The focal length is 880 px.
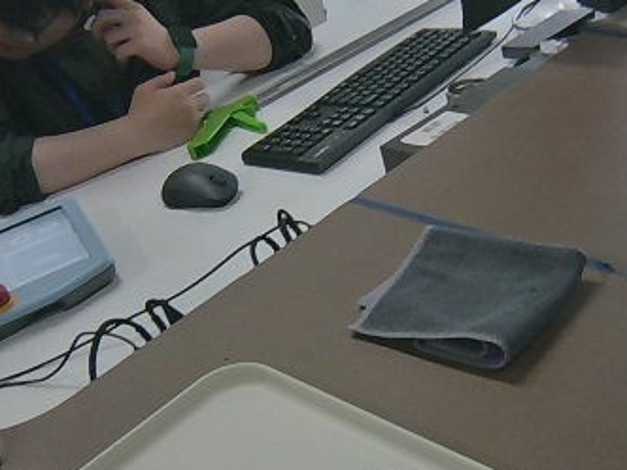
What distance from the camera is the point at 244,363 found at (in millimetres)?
611

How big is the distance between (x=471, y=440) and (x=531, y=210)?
26.4 cm

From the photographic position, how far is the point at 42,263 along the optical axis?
104.7cm

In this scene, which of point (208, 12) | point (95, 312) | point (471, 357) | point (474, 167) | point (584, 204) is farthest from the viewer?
point (208, 12)

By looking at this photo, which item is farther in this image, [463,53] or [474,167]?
[463,53]

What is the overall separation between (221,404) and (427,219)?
0.821 feet

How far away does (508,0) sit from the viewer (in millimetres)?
1064

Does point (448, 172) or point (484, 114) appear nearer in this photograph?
point (448, 172)

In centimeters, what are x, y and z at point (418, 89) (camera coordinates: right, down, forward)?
(14.8, -20.4, 125.2)

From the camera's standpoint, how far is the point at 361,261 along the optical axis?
2.329 ft

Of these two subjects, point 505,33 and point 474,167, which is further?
point 505,33

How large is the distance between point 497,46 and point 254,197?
0.485 metres

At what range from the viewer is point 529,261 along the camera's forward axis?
0.614 metres

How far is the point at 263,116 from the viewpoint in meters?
1.356

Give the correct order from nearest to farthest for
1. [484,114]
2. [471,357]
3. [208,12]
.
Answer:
[471,357] → [484,114] → [208,12]

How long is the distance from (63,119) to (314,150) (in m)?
0.449

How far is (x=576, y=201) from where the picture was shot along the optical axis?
70.1 centimetres

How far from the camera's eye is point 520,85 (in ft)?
3.059

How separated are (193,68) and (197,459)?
0.956 metres

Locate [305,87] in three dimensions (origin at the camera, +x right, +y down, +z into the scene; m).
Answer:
(-0.011, -0.230, 1.418)

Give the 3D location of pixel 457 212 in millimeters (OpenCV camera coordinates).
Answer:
(121, -19, 736)

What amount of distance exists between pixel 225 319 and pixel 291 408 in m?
0.138

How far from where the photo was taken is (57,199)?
128.5 cm
